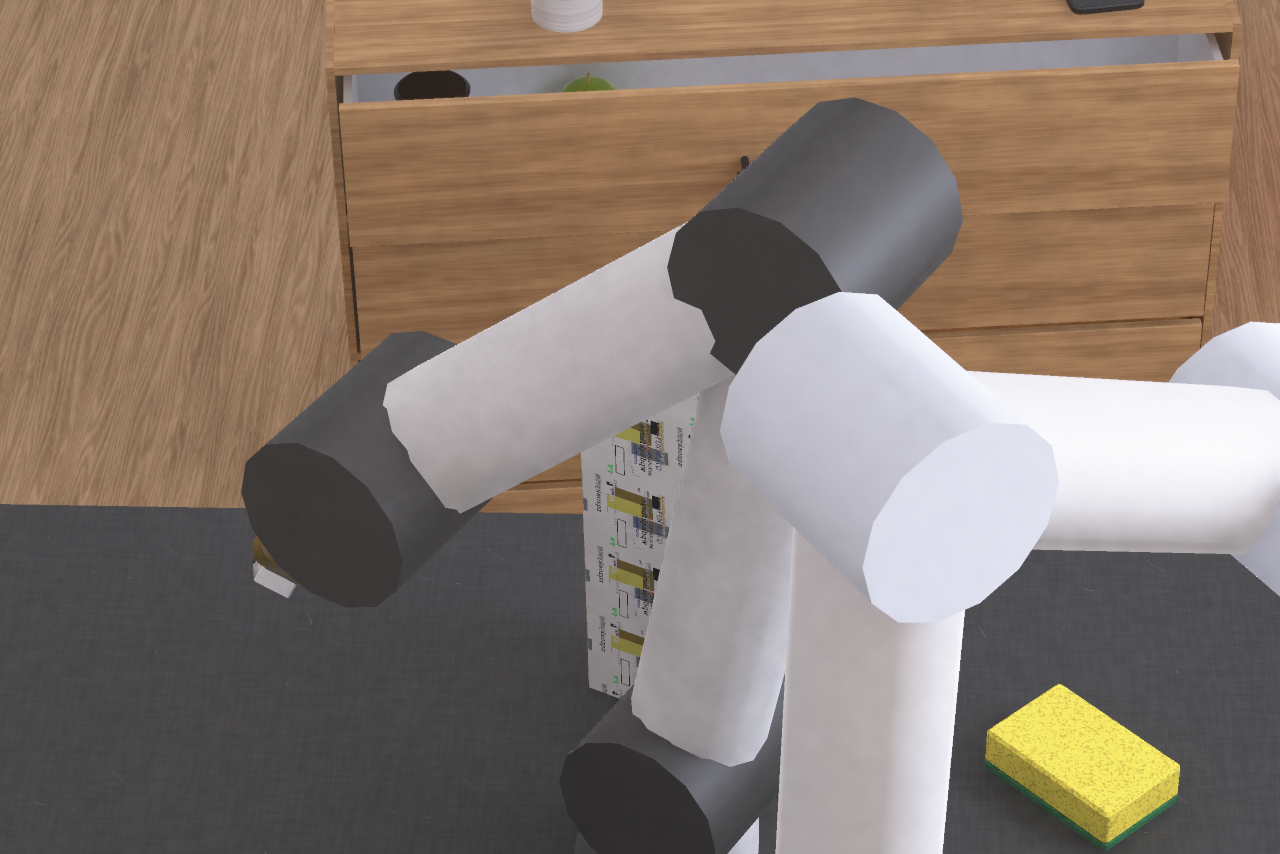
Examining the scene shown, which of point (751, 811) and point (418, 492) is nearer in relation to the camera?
point (418, 492)

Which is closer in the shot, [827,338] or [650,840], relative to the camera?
[827,338]

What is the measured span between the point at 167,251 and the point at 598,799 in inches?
91.61

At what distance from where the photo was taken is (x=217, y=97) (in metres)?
4.579

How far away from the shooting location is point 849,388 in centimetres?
161.5

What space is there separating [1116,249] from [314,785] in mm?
1501

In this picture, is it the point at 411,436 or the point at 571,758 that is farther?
the point at 571,758

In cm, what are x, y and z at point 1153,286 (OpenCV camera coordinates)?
(51.2, -14.0, 357.3)

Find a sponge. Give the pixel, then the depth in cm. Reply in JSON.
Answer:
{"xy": [1082, 767], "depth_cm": 222.0}

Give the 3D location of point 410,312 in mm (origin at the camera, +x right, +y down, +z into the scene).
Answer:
(-226, -113, 3534)

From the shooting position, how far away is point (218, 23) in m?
4.719

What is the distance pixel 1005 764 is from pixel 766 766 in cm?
22.0

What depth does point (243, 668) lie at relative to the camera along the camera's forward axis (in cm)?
235.2

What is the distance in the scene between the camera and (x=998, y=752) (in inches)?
88.48

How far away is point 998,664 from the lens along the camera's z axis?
234.3cm

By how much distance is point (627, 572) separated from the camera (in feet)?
7.382

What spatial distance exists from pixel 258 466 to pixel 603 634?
1.393 ft

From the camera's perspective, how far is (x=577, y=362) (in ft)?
6.098
